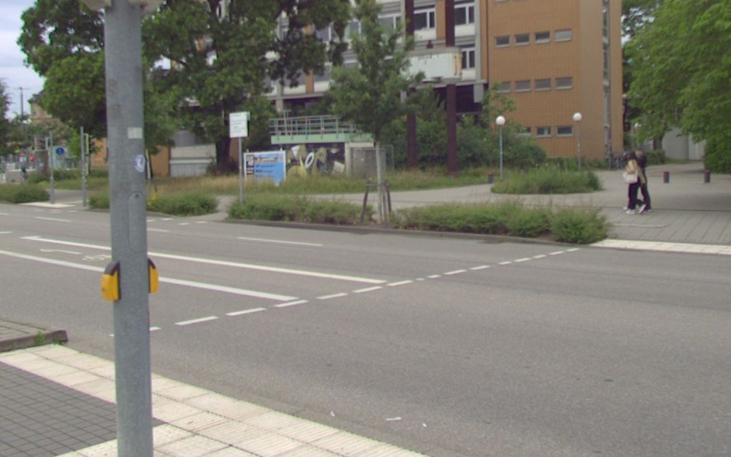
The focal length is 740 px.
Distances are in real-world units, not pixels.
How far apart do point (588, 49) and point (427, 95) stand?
4351 centimetres

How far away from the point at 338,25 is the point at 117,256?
31686 mm

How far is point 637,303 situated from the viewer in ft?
29.8

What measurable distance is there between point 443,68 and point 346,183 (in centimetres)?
884

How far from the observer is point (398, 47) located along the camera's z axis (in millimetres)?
19475

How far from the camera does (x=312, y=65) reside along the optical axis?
44.2m

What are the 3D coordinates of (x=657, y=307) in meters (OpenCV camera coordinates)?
(3.40, 0.88, 8.88)

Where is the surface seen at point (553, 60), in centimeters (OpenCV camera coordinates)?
(1458, -1267, 5739)

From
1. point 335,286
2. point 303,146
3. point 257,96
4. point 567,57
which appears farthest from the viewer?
point 567,57

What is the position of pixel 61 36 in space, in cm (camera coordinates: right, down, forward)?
(-1869, -1142, 4406)

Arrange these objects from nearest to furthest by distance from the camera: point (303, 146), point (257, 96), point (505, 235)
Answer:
point (505, 235) < point (303, 146) < point (257, 96)

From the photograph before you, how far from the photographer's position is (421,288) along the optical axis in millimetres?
10379

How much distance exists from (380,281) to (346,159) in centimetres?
2476

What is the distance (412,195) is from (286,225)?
41.0ft

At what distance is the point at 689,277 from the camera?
11326mm

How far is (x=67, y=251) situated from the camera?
53.0ft

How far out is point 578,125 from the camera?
56795mm

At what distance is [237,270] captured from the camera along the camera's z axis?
41.3 feet

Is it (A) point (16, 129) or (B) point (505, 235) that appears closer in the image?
(B) point (505, 235)

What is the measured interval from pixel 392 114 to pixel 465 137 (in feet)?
81.3

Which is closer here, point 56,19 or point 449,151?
point 449,151

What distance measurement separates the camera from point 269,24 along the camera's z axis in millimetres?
42069

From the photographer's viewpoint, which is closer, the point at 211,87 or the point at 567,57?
the point at 211,87
